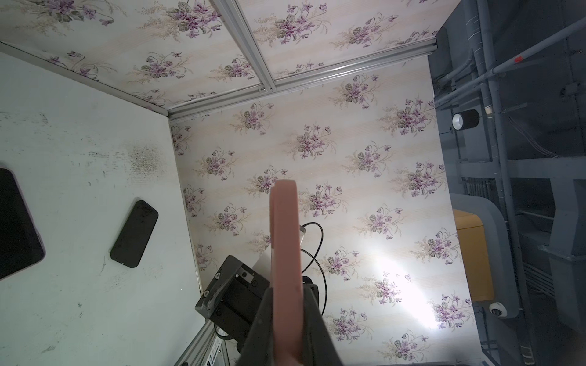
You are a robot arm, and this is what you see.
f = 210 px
Q: the black phone located at (129, 247), width
A: About 6.8 centimeters
Q: At what distance from the camera does the black phone located at (129, 247) appear?
A: About 49.7 centimeters
